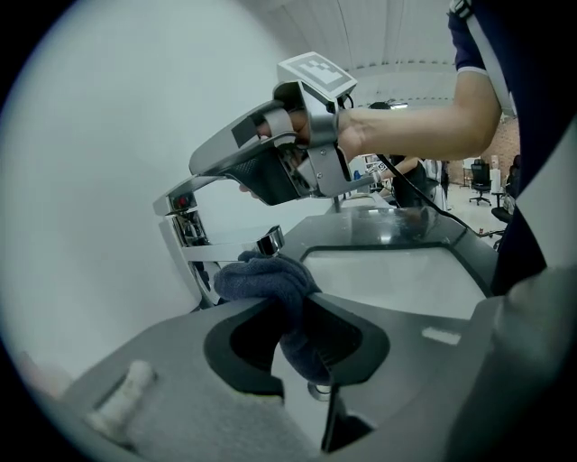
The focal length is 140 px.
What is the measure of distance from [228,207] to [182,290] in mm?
183

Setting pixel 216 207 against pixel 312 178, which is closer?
pixel 312 178

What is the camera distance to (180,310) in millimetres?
154

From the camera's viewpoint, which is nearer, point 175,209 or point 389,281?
point 175,209

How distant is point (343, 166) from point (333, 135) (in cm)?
3.2

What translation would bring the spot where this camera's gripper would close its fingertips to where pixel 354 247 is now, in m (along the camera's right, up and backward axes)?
(0.131, 0.013, -0.164)

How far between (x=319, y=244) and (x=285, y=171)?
20.5cm

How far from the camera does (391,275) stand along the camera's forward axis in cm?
18.5

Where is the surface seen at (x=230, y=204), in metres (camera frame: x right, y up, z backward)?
(-0.131, 0.054, -0.283)

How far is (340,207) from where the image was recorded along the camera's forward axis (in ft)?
3.361

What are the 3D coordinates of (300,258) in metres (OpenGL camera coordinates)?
(0.022, -0.061, -0.273)

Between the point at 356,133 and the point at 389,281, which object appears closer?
the point at 356,133

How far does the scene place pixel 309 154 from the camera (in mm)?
114

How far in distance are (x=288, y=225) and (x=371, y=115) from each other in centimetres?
39.6

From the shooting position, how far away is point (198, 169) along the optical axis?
0.339 ft

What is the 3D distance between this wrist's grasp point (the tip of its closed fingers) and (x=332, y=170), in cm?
11.2

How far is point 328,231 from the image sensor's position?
1.230 feet

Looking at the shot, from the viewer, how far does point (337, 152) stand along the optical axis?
11.8 centimetres

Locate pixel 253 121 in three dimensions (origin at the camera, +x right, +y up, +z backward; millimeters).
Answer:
(-30, 90, -95)

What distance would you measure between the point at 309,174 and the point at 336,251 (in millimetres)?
209

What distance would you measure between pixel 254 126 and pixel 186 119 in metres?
0.236

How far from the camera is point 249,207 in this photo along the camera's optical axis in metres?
0.331

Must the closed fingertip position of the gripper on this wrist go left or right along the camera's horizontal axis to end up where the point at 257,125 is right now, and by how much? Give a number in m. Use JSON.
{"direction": "left", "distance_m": 0.036}

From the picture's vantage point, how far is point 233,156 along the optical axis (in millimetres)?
103

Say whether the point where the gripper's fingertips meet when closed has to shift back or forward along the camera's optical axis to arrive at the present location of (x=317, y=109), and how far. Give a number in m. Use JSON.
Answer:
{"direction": "back", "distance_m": 0.024}

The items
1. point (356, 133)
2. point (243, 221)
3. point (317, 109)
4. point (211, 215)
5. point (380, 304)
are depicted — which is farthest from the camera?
point (243, 221)

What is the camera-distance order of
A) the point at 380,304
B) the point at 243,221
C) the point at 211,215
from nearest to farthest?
the point at 380,304, the point at 211,215, the point at 243,221
